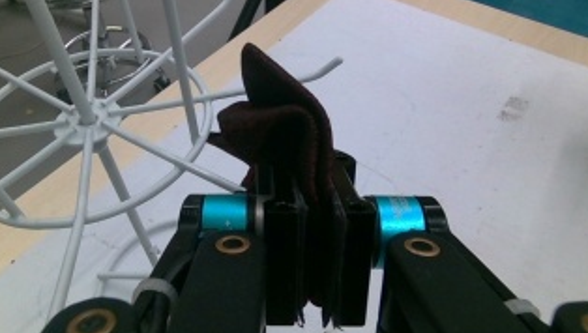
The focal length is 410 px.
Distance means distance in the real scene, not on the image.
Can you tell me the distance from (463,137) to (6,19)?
1928mm

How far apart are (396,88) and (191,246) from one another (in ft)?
1.504

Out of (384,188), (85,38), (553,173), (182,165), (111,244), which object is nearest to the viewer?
(182,165)

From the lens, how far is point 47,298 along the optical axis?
31.4 centimetres

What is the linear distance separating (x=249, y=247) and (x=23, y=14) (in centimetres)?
208.2

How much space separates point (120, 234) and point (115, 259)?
0.081 feet

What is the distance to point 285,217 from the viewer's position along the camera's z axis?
0.083 m

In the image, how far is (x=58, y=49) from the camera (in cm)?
13.6

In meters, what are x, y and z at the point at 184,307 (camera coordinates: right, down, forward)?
(-0.015, 0.020, 0.056)

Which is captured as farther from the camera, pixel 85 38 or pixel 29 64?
pixel 29 64

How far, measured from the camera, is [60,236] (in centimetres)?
34.7

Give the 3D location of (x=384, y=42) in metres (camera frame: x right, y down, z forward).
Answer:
(0.122, -0.169, 0.560)

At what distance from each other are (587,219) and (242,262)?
0.440 m

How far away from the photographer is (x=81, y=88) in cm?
14.8

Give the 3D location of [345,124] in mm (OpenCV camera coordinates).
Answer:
(56, -47, 458)

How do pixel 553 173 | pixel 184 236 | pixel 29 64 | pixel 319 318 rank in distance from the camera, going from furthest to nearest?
1. pixel 29 64
2. pixel 553 173
3. pixel 319 318
4. pixel 184 236

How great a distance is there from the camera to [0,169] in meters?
1.277

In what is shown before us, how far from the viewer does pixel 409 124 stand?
465mm

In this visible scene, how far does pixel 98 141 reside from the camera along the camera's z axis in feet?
0.518

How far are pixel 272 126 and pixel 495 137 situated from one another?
0.419m

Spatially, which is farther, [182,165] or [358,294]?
[182,165]

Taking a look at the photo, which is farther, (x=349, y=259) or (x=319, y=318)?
(x=319, y=318)

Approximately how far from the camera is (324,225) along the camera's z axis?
0.295 feet
